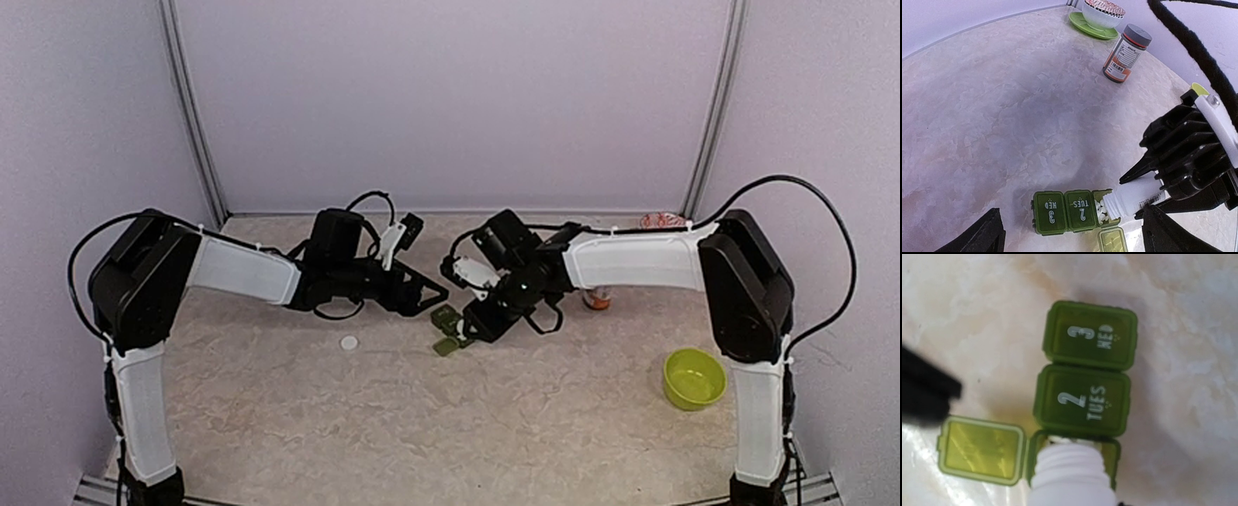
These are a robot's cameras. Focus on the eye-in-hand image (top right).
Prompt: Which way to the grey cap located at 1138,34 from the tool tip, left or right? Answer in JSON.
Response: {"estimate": "right"}

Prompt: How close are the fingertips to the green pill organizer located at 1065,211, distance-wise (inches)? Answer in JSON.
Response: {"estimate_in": 2.8}

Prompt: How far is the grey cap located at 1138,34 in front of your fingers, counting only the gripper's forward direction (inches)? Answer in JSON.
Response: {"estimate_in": 9.6}

